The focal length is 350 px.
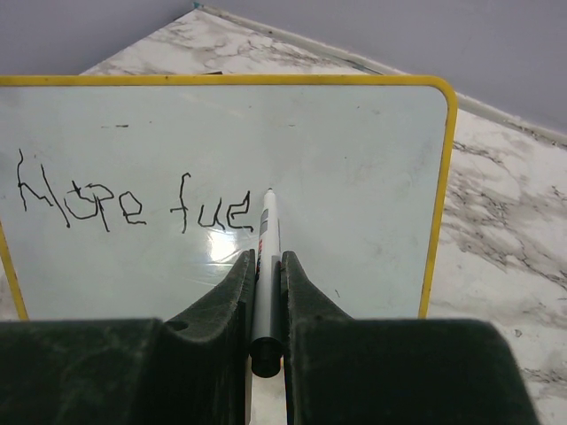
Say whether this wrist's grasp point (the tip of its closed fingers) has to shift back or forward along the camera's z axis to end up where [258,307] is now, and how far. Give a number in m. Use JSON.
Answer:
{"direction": "back", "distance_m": 0.040}

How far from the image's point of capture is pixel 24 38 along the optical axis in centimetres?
47.1

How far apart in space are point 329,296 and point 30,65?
53.9cm

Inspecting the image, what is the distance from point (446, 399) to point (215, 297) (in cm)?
7.3

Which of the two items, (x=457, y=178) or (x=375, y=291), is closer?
(x=375, y=291)

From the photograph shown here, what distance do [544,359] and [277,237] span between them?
0.287 metres

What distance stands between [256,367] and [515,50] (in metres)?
0.531

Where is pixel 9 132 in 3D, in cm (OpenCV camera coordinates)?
(-16.8, -5.0, 20.8)

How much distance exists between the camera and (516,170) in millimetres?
424

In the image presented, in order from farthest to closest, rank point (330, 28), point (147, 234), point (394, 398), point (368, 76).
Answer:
point (330, 28), point (147, 234), point (368, 76), point (394, 398)

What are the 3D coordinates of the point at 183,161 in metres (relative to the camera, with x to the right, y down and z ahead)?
(-0.064, -0.034, 0.218)

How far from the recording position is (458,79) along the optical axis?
0.510 m

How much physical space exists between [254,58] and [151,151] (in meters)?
0.394

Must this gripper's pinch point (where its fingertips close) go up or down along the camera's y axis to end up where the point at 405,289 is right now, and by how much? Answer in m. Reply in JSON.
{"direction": "down", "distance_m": 0.034}

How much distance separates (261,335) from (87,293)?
0.201m

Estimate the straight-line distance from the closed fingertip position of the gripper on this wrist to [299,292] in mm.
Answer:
53

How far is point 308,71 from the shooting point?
1.749 ft

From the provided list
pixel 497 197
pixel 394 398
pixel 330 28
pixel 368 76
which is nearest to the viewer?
pixel 394 398

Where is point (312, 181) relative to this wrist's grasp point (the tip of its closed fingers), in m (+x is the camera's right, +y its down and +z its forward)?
(0.022, -0.041, 0.074)

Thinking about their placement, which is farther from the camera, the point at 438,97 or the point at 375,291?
the point at 375,291

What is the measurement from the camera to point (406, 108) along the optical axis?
209 millimetres

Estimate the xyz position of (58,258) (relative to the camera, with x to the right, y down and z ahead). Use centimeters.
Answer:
(-15.7, 2.9, 23.5)

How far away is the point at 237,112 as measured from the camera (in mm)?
209

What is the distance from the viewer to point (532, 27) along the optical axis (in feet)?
1.372

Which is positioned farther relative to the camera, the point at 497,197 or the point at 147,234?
the point at 497,197

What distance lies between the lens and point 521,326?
1.025ft

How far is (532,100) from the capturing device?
474 mm
